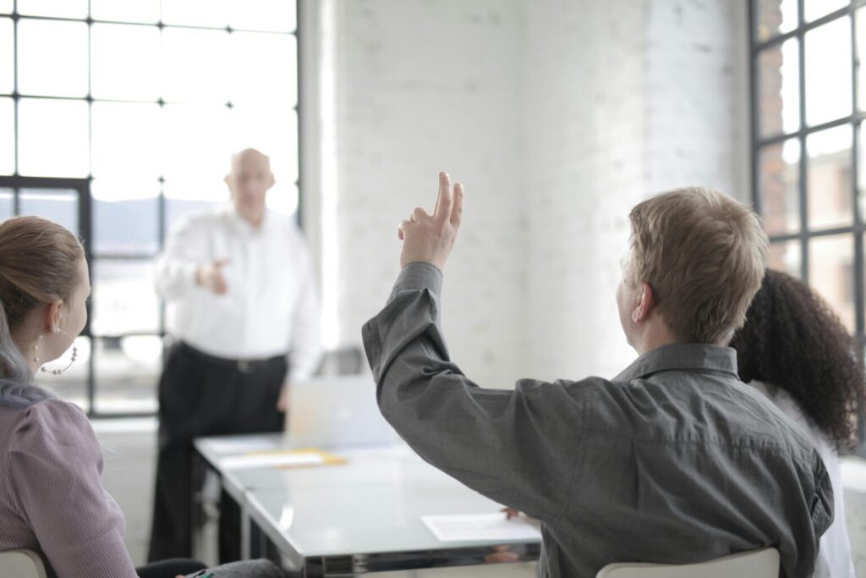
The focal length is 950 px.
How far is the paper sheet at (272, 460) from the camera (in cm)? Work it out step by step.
Edge pixels: (220, 462), (324, 458)
Actual size ≈ 34.5 cm
Size in pixels = √((324 - 220)² + (462 - 458)²) = 104 px
Depth = focal length · actual size / size in pixels = 950 · 34.5 / 104 = 315.1 cm
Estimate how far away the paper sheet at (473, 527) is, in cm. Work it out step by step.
Edge pixels: (427, 529), (538, 527)
Actual size ≈ 24.2 cm
Size in pixels = √((538 - 427)² + (529 - 527)²) = 111 px
Depth = focal length · actual size / size in pixels = 950 · 24.2 / 111 = 207.1 cm
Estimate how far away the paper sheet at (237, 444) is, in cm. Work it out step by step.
Edge pixels: (196, 447), (279, 442)
Actual size ≈ 31.2 cm
Size in pixels = √((279 - 196)² + (447 - 442)²) = 83 px
Depth = focal length · actual size / size in pixels = 950 · 31.2 / 83 = 357.1 cm
